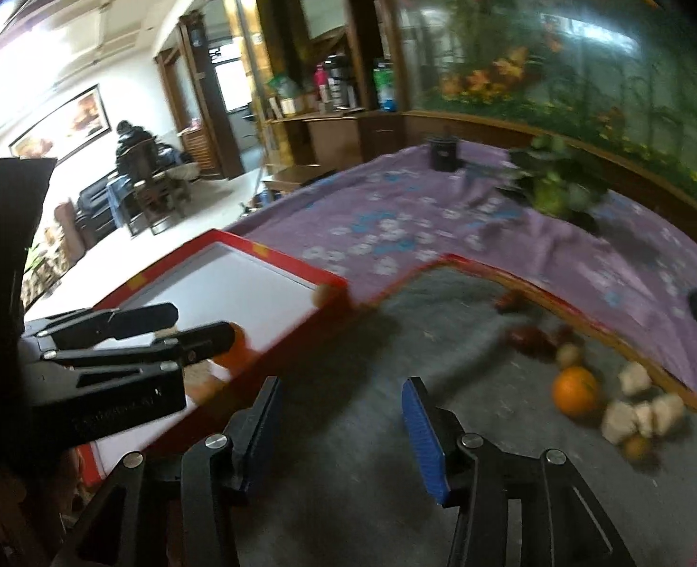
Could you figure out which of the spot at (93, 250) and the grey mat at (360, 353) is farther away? The spot at (93, 250), I'd say.
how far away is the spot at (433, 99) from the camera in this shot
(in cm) Depth: 122.2 centimetres.
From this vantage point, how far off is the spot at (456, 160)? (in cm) Approximately 48.7 centimetres.
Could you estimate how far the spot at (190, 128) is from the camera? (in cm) Approximately 355.8 centimetres.
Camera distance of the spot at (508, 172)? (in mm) Roughly 346 millimetres from the viewpoint.
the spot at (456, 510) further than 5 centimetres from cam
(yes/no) Yes
